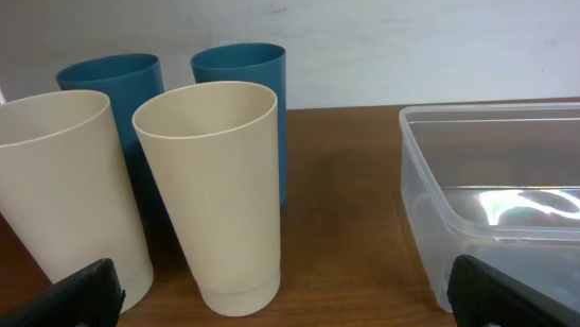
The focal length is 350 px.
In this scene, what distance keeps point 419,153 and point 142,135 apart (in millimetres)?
212

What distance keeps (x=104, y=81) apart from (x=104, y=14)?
14.23 inches

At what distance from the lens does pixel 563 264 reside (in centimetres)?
21.7

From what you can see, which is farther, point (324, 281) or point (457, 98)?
point (457, 98)

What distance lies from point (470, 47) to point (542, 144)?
0.274 meters

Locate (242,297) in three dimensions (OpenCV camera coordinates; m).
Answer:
(-0.037, 0.102, 0.265)

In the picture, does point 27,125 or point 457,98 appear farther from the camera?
point 457,98

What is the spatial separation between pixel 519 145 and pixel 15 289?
0.513m

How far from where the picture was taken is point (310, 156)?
1.581 ft

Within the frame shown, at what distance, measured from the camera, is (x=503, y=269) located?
224 mm

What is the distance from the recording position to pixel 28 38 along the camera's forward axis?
0.574 m

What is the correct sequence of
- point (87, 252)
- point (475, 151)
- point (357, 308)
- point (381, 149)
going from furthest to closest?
point (381, 149)
point (475, 151)
point (357, 308)
point (87, 252)

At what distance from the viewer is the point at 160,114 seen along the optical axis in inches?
9.11

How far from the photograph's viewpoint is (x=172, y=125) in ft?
0.799

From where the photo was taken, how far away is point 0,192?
7.88 inches

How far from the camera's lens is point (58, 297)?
2.83 inches

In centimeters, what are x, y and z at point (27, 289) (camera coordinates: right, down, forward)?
(-24.0, 11.5, 31.3)

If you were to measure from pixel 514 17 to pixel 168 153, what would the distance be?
0.601 metres

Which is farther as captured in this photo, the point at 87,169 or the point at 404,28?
the point at 404,28

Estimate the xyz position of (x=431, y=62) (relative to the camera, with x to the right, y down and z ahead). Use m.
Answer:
(0.241, -0.173, 0.582)

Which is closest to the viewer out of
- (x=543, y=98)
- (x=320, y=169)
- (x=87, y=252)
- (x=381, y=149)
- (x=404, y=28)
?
(x=87, y=252)

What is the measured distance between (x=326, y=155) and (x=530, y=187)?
244 mm

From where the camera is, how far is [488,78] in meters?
0.593
